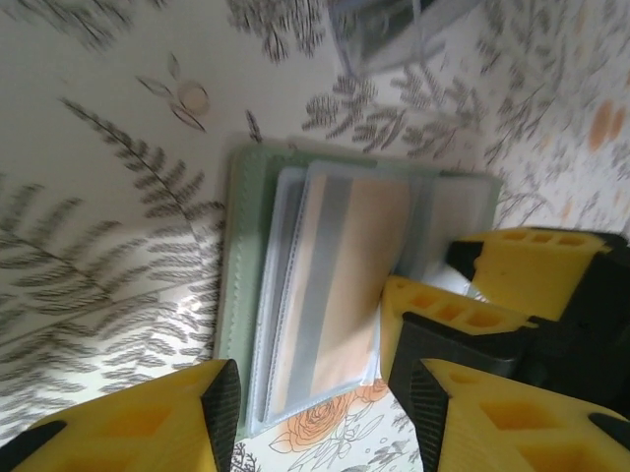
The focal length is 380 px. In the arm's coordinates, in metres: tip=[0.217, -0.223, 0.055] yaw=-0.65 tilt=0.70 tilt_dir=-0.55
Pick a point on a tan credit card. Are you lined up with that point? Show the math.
Tan credit card: pixel (364, 247)
Spot straight below the gripper: (247, 312)
Offset right in the picture: about 0.049 m
Offset up in the picture: about 0.010 m
Picture right, in the arm's axes = (cos(yaw), sin(yaw)) = (cos(-0.65), sin(-0.65)) = (0.796, -0.605)
Picture up, in the arm's axes = (-sin(yaw), cos(yaw)) = (0.605, 0.796)
Move = offset right * picture right + offset up * picture up = 0.049 * (0.796, -0.605) + 0.010 * (0.605, 0.796) = (0.045, -0.022) m
Goal = tip + move = (0.217, -0.223) + (0.045, -0.022) = (0.262, -0.245) m
Length of the move = sqrt(0.045^2 + (-0.022)^2) = 0.050 m
Lined up (within 0.02 m)? 0.050 >= 0.02, so no
